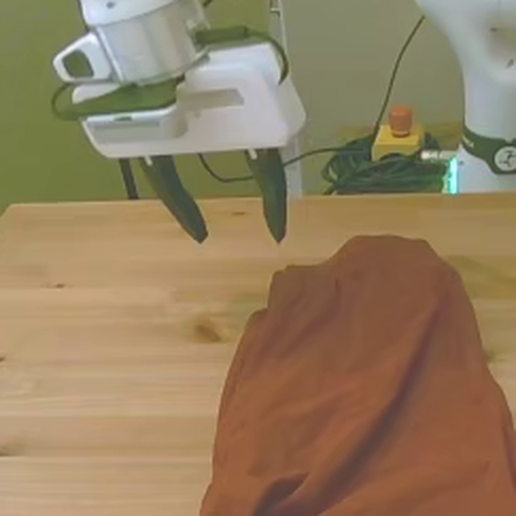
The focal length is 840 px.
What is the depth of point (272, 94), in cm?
64.4
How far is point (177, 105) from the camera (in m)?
0.679
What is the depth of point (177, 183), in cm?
75.4
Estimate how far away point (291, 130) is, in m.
0.664
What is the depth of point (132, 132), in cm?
71.1
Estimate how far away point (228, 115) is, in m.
0.664
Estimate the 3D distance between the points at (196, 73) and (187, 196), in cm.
15.1
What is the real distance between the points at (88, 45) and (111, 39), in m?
0.036
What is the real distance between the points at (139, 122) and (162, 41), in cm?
9.8
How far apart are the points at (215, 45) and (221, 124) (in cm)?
6.3
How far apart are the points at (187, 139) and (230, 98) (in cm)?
6.3
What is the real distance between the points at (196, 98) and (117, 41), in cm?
7.5
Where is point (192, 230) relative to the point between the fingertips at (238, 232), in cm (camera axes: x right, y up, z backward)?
-4.4, 0.2, -0.3
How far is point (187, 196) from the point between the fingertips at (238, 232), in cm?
5.7
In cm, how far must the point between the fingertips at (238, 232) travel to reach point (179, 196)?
6.2
